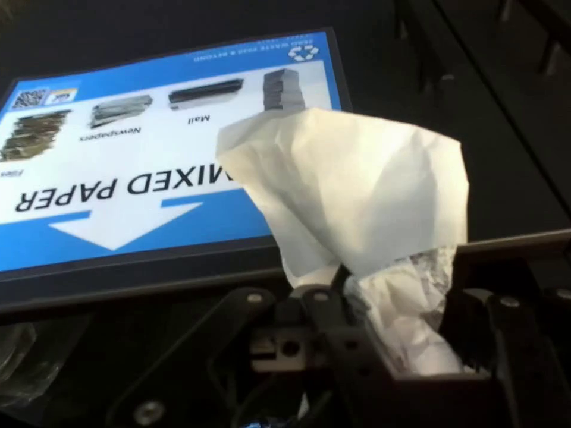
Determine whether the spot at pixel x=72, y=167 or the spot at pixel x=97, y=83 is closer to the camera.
spot at pixel x=72, y=167
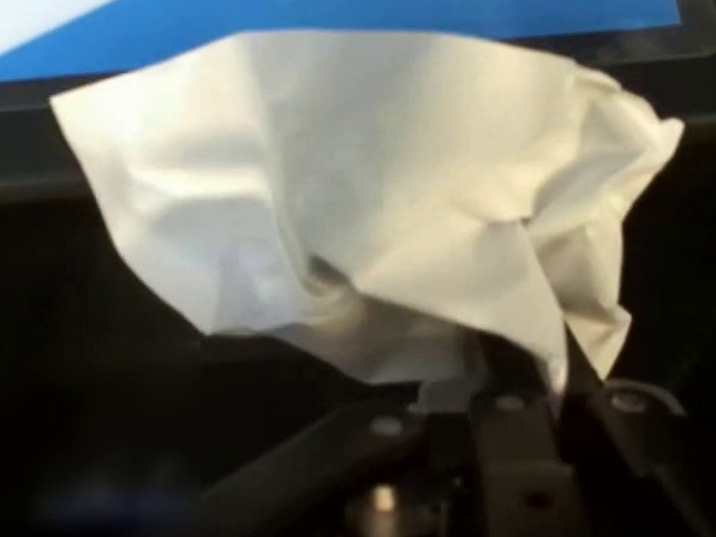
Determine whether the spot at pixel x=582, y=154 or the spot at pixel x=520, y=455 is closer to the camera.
spot at pixel x=520, y=455
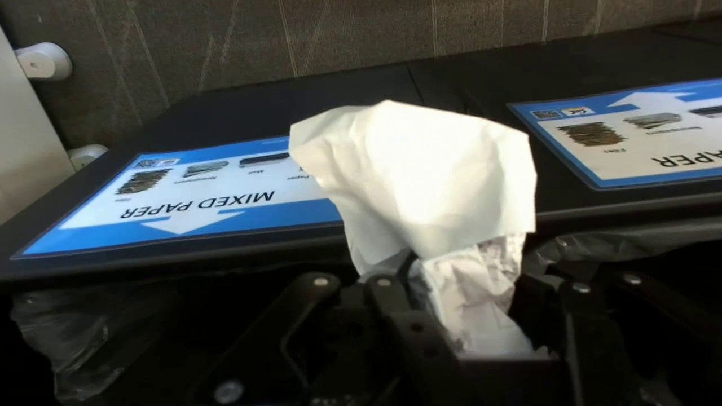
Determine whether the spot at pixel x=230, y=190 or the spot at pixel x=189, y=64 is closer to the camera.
spot at pixel x=230, y=190
